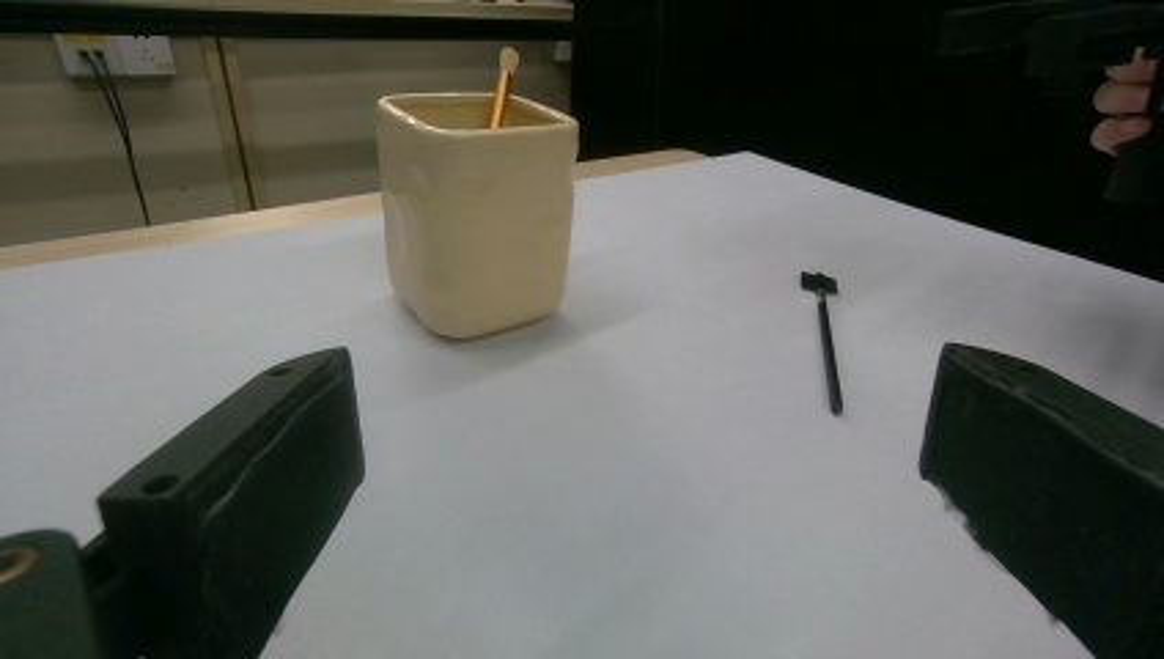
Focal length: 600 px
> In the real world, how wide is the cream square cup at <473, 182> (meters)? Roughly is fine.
A gripper closing on the cream square cup at <473, 182> needs an opening of about 0.10 m.
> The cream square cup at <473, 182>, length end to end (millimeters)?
In the real world, the longest dimension of the cream square cup at <473, 182> is about 137 mm.
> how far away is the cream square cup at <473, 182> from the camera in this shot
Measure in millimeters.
The cream square cup at <473, 182> has a depth from the camera of 265 mm.
